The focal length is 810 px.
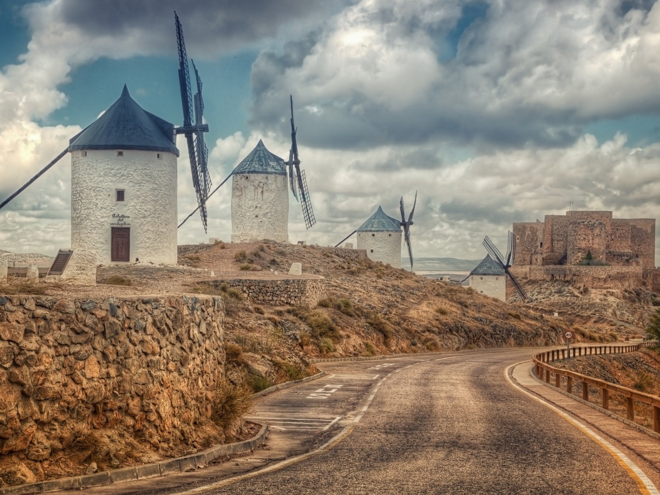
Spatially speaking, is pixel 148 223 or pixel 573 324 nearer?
pixel 148 223

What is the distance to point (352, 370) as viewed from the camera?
29550mm

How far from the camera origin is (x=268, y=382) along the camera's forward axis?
2227cm

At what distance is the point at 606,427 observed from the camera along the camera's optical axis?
53.2ft

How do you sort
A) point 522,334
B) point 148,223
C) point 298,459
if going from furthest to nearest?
point 522,334, point 148,223, point 298,459

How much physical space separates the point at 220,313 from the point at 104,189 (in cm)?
2667

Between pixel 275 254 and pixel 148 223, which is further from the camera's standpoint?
pixel 275 254

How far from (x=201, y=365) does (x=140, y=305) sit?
84.0 inches

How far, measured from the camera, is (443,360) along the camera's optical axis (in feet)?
120

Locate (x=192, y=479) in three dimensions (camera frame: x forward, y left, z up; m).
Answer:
(10.32, 1.77, -2.99)

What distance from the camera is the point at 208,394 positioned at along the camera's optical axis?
1286cm

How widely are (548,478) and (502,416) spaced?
21.4 ft

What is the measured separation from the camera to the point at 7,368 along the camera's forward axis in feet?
28.9

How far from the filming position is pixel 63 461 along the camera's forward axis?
377 inches

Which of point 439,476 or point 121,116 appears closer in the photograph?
point 439,476

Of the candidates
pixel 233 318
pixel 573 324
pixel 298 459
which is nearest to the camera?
pixel 298 459

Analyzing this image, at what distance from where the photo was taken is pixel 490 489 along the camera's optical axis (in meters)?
9.97

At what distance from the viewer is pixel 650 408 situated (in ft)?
100

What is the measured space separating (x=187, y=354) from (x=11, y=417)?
3503 millimetres

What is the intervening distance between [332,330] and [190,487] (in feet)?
90.3

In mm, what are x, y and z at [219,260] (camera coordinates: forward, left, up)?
(54230, 7427, -885)

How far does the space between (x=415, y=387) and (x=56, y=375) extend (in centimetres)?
1519

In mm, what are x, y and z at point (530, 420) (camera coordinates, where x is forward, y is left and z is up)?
(16689, -4147, -3581)
